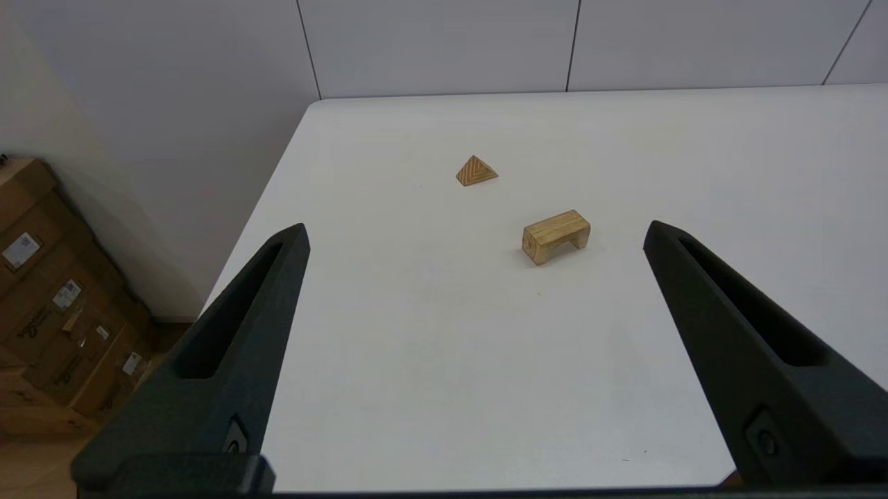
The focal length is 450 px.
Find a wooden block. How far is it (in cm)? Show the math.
Location: (565, 227)
Endpoints: (522, 250), (588, 223)
Size in pixels = √((588 - 522)² + (250 - 223)²) = 71 px
Real size ≈ 6.9 cm
Distance from the camera = focal length × real size / size in pixels = 450 × 6.9 / 71 = 43.7 cm
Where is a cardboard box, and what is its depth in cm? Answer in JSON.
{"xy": [29, 238], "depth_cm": 86.5}
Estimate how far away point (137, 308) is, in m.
1.14
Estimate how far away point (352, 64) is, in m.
0.68
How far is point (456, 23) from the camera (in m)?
0.64
